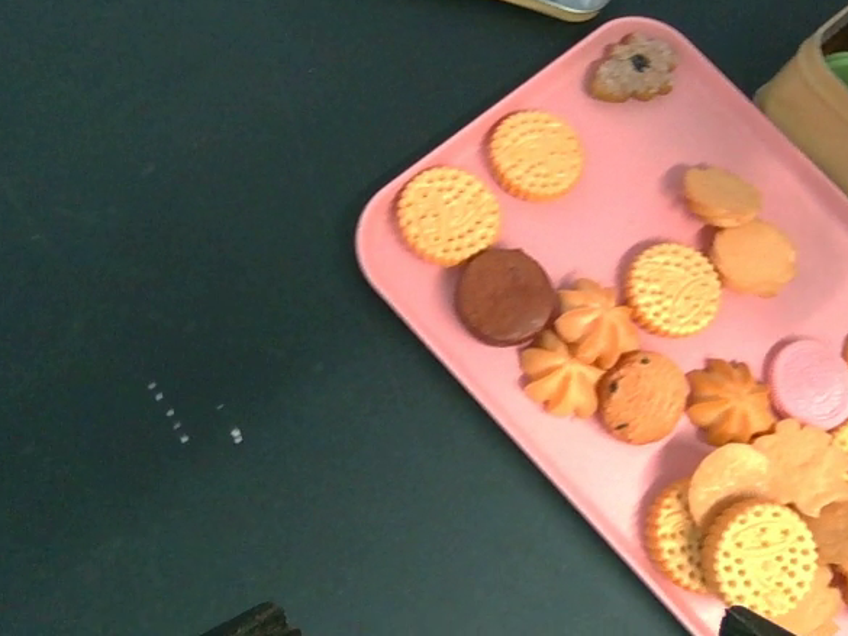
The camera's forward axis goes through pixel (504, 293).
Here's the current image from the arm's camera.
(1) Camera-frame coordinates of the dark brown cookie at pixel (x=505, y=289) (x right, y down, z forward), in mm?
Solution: [1, -2, 280]
